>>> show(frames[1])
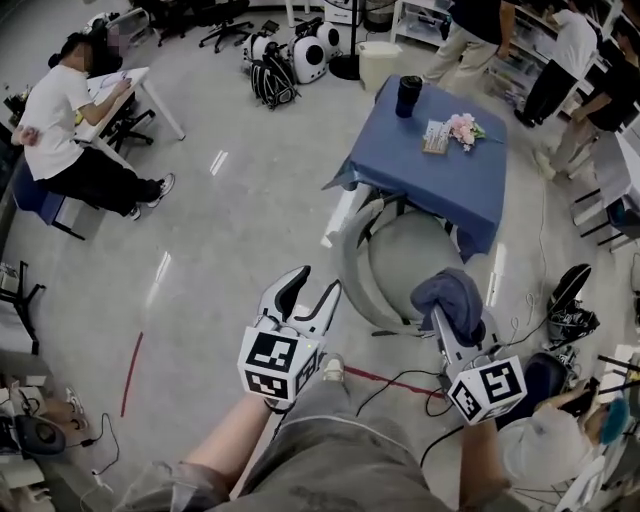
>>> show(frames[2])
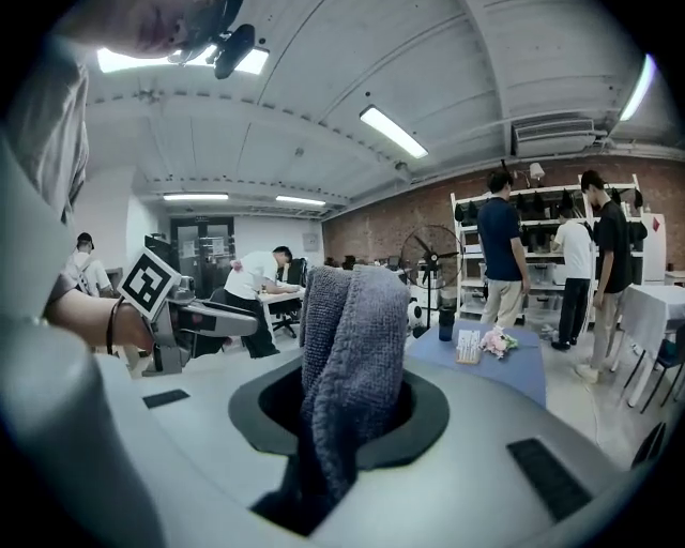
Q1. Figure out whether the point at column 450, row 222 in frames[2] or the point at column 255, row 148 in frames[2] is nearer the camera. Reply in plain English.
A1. Should be the point at column 255, row 148 in frames[2].

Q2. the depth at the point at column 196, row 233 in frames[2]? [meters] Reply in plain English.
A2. It's about 3.85 m away.

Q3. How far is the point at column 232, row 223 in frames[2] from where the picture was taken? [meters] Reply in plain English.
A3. Close to 4.42 m.

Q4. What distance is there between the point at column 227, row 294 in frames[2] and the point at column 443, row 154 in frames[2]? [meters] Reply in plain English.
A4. I'd say 3.94 m.

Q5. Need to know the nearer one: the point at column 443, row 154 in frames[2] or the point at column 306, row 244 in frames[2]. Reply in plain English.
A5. The point at column 443, row 154 in frames[2] is closest.

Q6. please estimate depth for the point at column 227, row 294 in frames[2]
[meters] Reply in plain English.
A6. Roughly 1.48 m.

